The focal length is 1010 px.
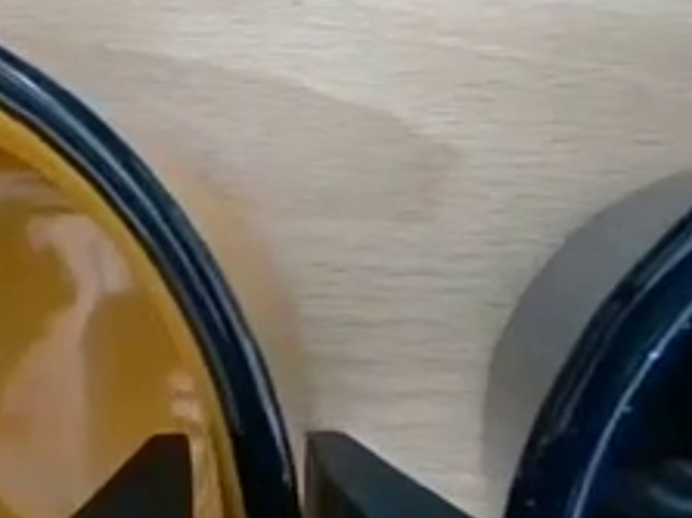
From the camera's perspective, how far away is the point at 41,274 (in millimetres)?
156

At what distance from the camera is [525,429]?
0.579 ft

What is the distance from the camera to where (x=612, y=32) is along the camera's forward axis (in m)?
0.175

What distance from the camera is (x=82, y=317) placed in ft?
0.515

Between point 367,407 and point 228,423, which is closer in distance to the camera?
point 228,423

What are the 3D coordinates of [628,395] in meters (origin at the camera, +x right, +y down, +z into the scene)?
(0.025, 0.012, 0.096)

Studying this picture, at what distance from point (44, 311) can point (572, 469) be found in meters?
0.092

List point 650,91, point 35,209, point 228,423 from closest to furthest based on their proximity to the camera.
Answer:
point 228,423
point 35,209
point 650,91

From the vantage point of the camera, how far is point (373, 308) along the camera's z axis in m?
0.177

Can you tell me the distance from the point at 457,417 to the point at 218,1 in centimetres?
8.3

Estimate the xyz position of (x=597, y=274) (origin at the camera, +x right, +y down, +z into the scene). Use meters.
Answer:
(0.040, 0.003, 0.176)

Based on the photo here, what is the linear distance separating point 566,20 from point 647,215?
0.113 feet

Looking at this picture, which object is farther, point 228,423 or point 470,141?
point 470,141

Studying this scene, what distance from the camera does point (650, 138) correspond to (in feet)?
0.574

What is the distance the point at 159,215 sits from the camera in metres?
0.097

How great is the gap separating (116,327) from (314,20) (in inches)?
2.47

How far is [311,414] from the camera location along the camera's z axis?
0.585 ft
